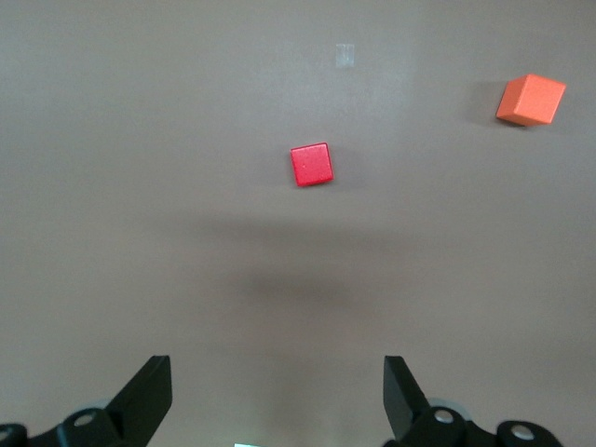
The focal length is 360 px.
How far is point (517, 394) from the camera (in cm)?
58.6
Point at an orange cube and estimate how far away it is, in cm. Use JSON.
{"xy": [533, 97], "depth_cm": 44.3}
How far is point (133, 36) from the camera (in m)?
0.486
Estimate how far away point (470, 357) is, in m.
0.574
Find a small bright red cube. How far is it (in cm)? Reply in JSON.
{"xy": [311, 160], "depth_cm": 46.9}
